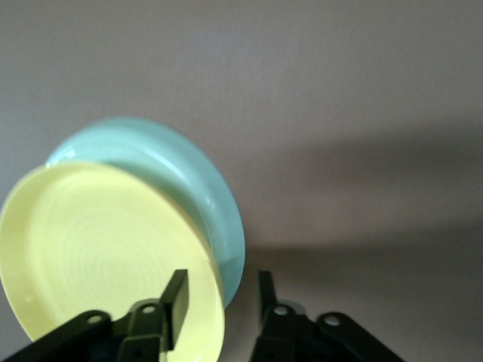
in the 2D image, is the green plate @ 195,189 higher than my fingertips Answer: Yes.
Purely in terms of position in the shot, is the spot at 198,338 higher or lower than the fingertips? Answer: The spot at 198,338 is lower in the shot.
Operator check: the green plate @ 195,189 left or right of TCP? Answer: Left, as far as I can tell.
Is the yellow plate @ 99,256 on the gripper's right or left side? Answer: I'd say left.
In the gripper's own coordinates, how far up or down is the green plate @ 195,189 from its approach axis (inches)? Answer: Move 2.0 inches up.
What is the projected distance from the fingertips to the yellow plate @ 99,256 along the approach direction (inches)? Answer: 3.0 inches more.
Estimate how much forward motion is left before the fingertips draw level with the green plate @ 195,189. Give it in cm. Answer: Estimated 4.5 centimeters.
